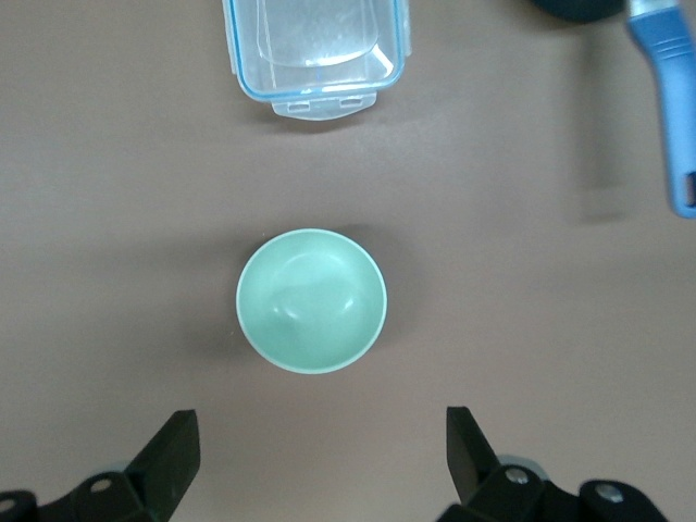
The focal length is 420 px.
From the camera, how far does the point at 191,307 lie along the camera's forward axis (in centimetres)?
42.0

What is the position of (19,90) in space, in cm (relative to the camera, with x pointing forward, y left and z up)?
(37.6, 29.9, 15.5)

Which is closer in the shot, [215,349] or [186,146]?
[186,146]

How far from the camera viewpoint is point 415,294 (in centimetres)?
42.5

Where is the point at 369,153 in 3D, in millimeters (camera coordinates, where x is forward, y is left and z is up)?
(398, -17, 103)

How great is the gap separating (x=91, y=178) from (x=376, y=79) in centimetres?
27.9

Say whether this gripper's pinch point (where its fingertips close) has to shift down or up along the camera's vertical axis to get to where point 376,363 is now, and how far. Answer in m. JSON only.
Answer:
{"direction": "down", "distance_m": 0.045}

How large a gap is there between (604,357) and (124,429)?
514mm

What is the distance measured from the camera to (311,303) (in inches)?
16.37

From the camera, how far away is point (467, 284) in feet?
1.393

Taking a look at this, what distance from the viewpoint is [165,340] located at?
0.425 metres

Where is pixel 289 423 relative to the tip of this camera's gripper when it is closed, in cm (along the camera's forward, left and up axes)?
(28.3, 5.4, -11.1)

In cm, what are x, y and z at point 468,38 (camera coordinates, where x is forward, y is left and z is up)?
(38.1, -10.7, 20.5)

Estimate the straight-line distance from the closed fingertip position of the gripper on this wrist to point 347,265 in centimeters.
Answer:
24.8

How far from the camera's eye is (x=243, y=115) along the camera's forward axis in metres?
0.387

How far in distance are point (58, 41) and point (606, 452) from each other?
68.8 cm

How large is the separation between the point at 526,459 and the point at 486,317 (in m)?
0.174

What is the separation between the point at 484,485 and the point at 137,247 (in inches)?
15.47

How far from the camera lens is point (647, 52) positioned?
31.5 cm

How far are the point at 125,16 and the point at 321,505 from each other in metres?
0.524

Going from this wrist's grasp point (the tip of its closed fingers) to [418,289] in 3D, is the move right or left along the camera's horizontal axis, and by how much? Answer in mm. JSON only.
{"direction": "right", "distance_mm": 79}

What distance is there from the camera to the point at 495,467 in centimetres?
11.2

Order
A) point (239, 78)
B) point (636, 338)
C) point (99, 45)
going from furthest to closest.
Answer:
1. point (636, 338)
2. point (99, 45)
3. point (239, 78)

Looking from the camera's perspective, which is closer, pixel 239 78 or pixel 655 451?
pixel 239 78

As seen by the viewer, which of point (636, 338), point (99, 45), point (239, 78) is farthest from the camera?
point (636, 338)

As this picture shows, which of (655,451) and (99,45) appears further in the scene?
(655,451)

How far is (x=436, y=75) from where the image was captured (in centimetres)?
38.6
